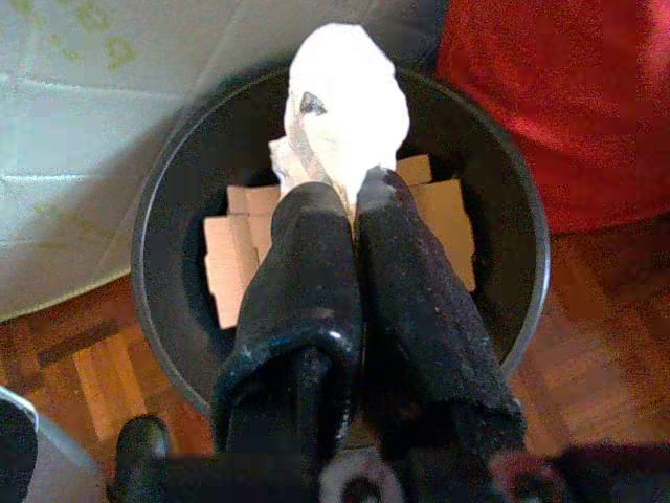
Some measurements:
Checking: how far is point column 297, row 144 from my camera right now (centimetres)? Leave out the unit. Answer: 9.9
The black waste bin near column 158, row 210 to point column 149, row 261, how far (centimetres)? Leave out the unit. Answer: 3.6
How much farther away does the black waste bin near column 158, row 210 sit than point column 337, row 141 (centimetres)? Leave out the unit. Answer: 19.9
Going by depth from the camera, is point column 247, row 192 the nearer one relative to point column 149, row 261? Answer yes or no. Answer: no
